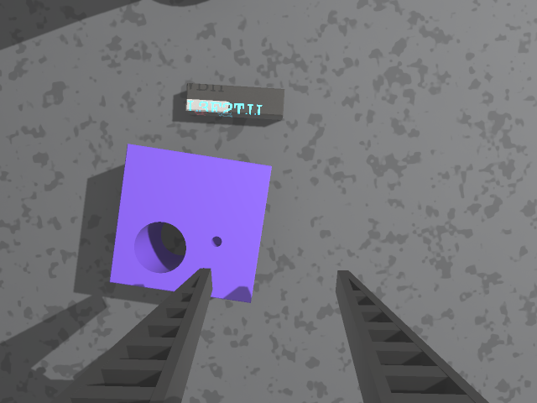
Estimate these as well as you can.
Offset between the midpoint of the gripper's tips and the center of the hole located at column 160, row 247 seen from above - 6.4 centimeters
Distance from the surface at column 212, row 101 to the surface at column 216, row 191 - 6.8 centimeters
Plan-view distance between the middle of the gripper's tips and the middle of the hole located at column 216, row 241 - 3.3 centimeters
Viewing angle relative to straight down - 3°
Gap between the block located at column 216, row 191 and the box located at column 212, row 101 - 3.0 centimeters
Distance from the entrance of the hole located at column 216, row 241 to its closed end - 0.7 centimeters
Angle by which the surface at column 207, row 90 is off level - 0°
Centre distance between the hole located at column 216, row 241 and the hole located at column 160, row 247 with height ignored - 3.2 centimeters
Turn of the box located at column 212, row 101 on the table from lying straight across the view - 3°
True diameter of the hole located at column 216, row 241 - 0.6 centimeters
